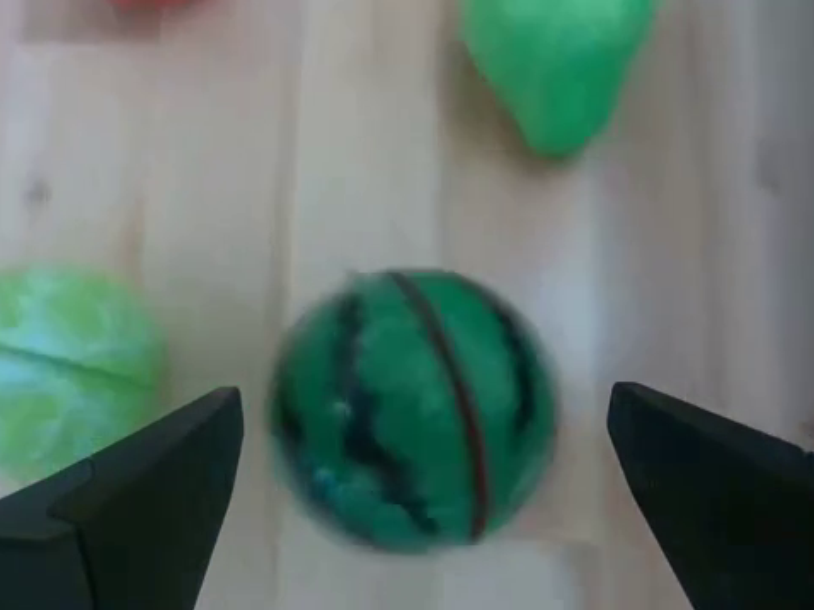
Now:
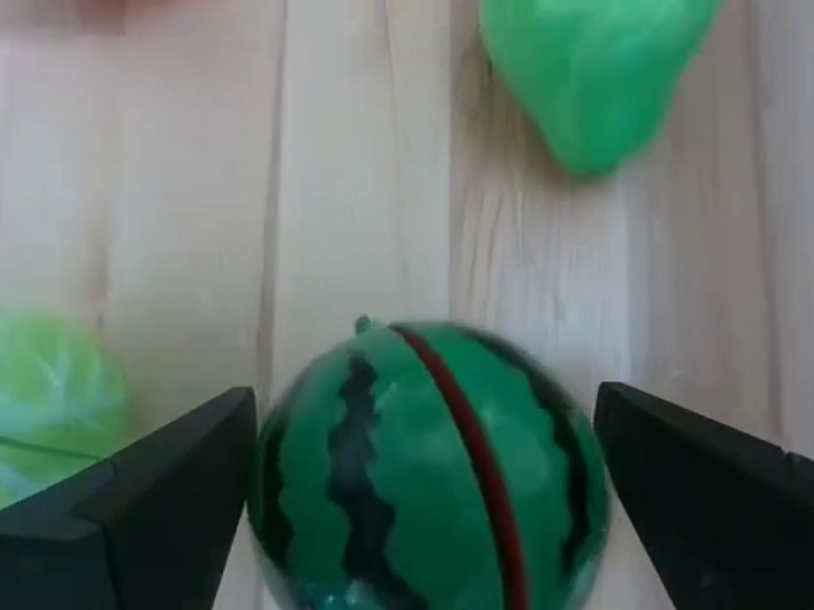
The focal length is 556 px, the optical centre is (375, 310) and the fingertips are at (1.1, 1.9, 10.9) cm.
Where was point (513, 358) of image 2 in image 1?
[487, 303]
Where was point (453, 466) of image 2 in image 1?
[434, 384]
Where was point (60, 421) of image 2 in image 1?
[115, 354]
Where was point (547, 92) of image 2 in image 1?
[518, 83]
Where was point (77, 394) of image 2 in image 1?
[126, 334]
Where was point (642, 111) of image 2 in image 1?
[597, 99]
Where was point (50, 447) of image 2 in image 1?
[109, 371]
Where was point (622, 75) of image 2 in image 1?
[577, 68]
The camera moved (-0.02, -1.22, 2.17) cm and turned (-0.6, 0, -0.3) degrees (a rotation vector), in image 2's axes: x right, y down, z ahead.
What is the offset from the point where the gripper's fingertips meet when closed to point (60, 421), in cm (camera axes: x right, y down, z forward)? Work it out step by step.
In image 1: (115, 354)
Lens distortion: small
Corrected for the turn = (115, 354) rotated by (0.6, 0, 0.3) degrees = (115, 347)
Shift in y = 347 - 421 = -74 px
Pixels from centre = 347 - 310 = 37 px
Depth = (focal length · move down - pixels from centre · move ahead) / shift = (556 · (-1.22) - 37 · 2.17) / (-74) = (-678.32 - 80.29) / (-74) = -758.61 / (-74) = 10.3 cm
Right of the camera = (x - centre x) · depth / focal length = (60 - 375) · 10.3 / 556 = -5.8 cm
Down from the camera = (y - centre y) · depth / focal length = (421 - 310) · 10.3 / 556 = 2.1 cm
From the fingertips = (right, down, depth) - fingertips = (-5.8, 2.1, 10.3) - (1.1, 1.9, 10.9) = (-6.9, 0.2, -0.6) cm
Would closing now pinch that exact spot? no
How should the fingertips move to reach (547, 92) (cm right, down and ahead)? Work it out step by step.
In image 1: (518, 83)
Lens distortion: small
Corrected for the turn = (518, 83) rotated by (0.6, 0, 0.3) degrees = (520, 77)
Shift in x = 520 - 547 = -27 px
Pixels from centre = 520 - 375 = 145 px
Depth = (focal length · move right - pixels from centre · move ahead) / shift = (556 · (-0.02) - 145 · 2.17) / (-27) = (-11.12 - 314.65) / (-27) = -325.77 / (-27) = 12.1 cm
Right of the camera = (x - centre x) · depth / focal length = (547 - 375) · 12.1 / 556 = 3.7 cm
Down from the camera = (y - centre y) · depth / focal length = (92 - 310) · 12.1 / 556 = -4.7 cm
From the fingertips = (right, down, depth) - fingertips = (3.7, -4.7, 12.1) - (1.1, 1.9, 10.9) = (2.6, -6.6, 1.2) cm
Would closing now pinch that exact spot? no
